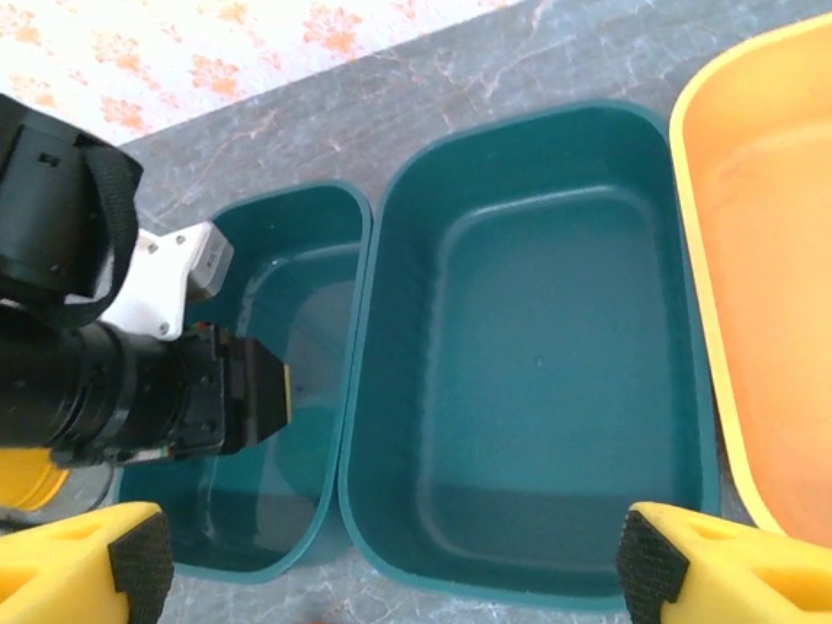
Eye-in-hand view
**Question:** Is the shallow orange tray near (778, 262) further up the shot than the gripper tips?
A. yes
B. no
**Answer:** A. yes

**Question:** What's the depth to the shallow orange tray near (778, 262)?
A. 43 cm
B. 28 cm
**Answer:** B. 28 cm

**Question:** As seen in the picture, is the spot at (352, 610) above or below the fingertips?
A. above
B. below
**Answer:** B. below

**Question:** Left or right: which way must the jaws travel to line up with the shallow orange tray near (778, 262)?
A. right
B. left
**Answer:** A. right

